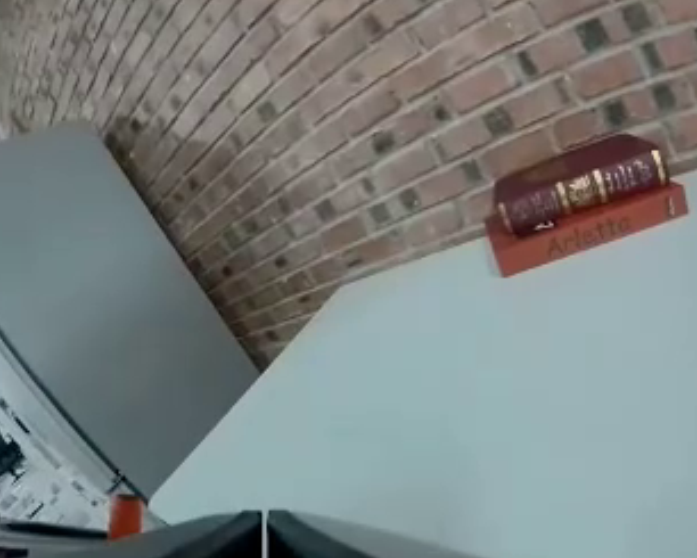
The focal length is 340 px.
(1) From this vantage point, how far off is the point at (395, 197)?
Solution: approximately 68.1 cm
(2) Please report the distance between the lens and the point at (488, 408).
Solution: approximately 27.3 cm
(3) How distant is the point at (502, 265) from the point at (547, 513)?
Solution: approximately 33.3 cm
